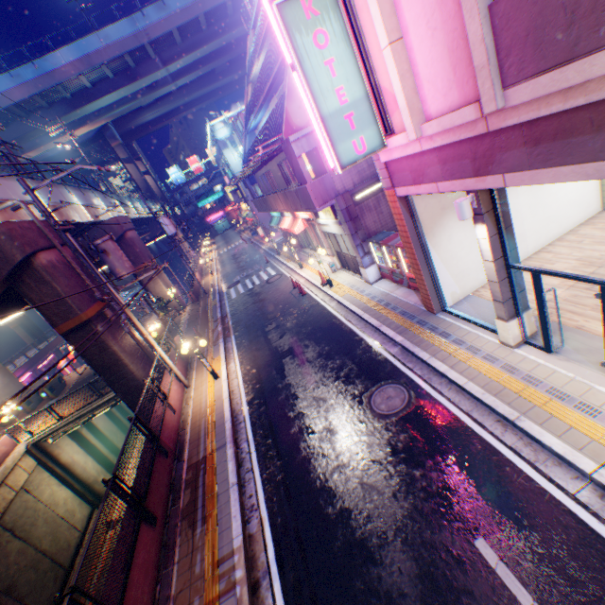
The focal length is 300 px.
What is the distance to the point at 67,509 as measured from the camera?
1745 cm

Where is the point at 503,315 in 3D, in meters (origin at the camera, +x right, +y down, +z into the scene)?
(4.94, 0.31, 7.45)

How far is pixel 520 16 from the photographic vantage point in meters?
3.85

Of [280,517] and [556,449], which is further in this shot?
[280,517]

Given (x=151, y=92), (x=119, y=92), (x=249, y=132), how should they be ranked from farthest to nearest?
(x=151, y=92)
(x=119, y=92)
(x=249, y=132)

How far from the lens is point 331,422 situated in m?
8.70

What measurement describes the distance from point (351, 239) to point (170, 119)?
2437 inches

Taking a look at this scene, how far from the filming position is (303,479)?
296 inches

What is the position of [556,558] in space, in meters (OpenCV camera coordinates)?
(3.78, 3.80, 4.50)

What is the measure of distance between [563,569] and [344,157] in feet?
27.1

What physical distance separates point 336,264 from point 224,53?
42.4 m

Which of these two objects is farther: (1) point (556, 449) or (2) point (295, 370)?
(2) point (295, 370)

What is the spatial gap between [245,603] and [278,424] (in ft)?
14.2

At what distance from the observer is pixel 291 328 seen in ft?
49.1

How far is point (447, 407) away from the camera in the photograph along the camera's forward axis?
7.41 m

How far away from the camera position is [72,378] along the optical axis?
24281 millimetres

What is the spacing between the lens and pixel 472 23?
425cm

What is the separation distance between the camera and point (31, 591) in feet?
45.3

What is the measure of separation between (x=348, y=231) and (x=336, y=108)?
7046 mm

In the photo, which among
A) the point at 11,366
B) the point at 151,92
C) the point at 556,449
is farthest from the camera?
the point at 11,366

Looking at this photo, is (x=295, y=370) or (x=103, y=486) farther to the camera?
(x=103, y=486)

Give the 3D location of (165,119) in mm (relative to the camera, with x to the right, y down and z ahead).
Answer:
(-26360, -35299, 58375)

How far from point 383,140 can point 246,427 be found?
943 cm
